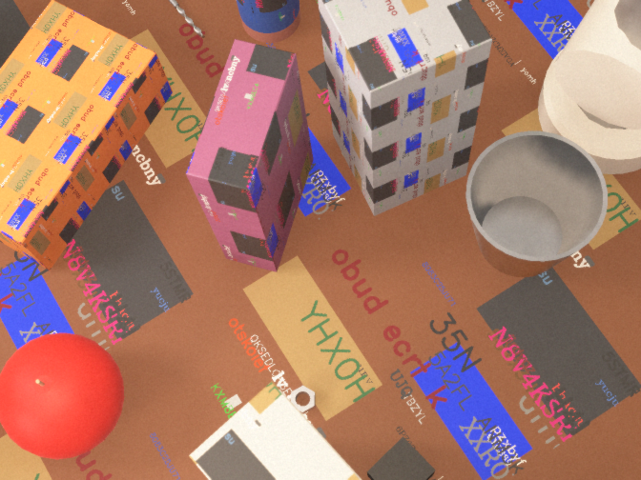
For this image, determine the depth of the cup at (x=534, y=201).
A: 0.745 m
B: 0.341 m
-> A: 0.745 m
camera to the box at (x=403, y=91) longer than camera to the spot at (x=524, y=134)?
A: No
B: Yes
-> A: No
Along the viewing direction, how far away is the block at (x=402, y=464)?
A: 0.402 m
B: 0.242 m
C: 1.111 m
D: 0.668 m
-> D: 0.668 m
Length of the straight line joining the block at (x=402, y=464) and the box at (x=403, y=91)?
A: 0.109 m
B: 0.163 m
C: 0.367 m
D: 0.245 m
-> D: 0.245 m
Could you estimate how far the spot at (x=232, y=330) is from the camera?
A: 0.379 m
B: 0.102 m
C: 0.731 m
D: 0.197 m
-> C: 0.731 m
From where the camera stands, is the spot at (x=259, y=41) or the spot at (x=279, y=110) closer?
A: the spot at (x=259, y=41)
B: the spot at (x=279, y=110)
-> B: the spot at (x=279, y=110)
In the actual world, the spot at (x=524, y=134) is how far from the spot at (x=259, y=41)?
A: 0.127 m
B: 0.069 m
C: 0.037 m
D: 0.237 m
-> D: 0.237 m
What distance is the spot at (x=71, y=6) from the camera at?
A: 0.826 m
B: 1.482 m
-> A: 0.826 m
